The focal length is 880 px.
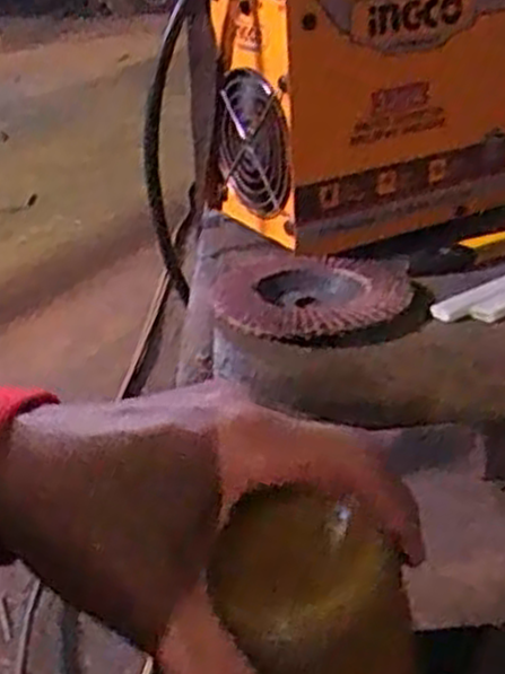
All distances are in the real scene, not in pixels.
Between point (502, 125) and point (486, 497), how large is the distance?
1.131 feet

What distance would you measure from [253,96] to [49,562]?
0.302 metres

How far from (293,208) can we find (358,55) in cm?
8.9

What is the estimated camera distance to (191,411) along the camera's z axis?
11.09 inches

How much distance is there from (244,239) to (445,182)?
128mm

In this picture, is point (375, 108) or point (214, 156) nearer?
point (375, 108)

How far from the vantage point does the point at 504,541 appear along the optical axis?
70.2 cm

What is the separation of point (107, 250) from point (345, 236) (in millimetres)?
951

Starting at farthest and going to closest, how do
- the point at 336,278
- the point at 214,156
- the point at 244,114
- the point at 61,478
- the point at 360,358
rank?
1. the point at 214,156
2. the point at 244,114
3. the point at 336,278
4. the point at 360,358
5. the point at 61,478

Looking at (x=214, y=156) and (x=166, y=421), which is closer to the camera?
(x=166, y=421)

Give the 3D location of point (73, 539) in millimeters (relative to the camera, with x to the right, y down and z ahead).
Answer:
(-53, 60, 269)

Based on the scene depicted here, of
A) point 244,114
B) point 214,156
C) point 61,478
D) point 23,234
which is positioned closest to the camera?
point 61,478

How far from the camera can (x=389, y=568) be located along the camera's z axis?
11.16 inches

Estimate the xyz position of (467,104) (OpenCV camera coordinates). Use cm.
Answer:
(12.5, -13.5, 50.3)

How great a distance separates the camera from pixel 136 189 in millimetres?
1958

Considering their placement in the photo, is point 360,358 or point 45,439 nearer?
point 45,439

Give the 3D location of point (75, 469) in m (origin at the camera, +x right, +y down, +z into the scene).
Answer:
(-0.054, 0.040, 0.270)

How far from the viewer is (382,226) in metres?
0.512

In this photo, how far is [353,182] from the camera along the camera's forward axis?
0.491 m

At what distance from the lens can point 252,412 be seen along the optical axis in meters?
0.278

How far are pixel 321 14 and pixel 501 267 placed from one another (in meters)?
0.162

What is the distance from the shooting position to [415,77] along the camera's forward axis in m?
0.476

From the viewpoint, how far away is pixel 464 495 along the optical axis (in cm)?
75.0
